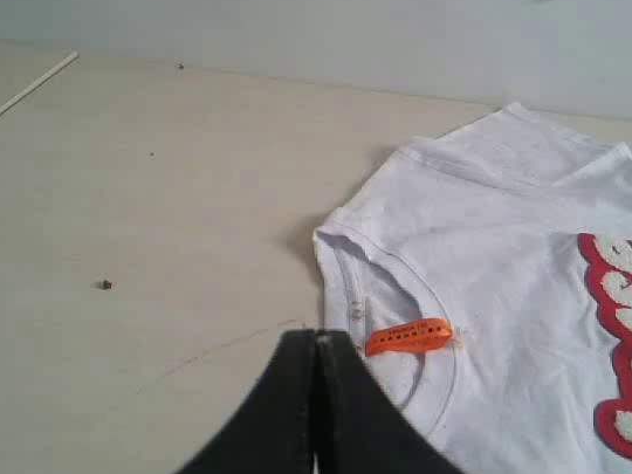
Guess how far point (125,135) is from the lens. The range from the camera to point (125,135) is 528 millimetres.
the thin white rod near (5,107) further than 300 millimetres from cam Yes.
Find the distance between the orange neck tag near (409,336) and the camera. The z-distance from the camera to the orange neck tag near (409,336) is 341 millimetres.
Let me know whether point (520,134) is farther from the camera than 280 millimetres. Yes.
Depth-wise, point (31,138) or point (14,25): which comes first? Of point (31,138) and point (14,25), nearest the camera position is point (31,138).
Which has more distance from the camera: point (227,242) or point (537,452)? Between point (537,452) and point (227,242), the greater distance from the camera belongs to point (227,242).
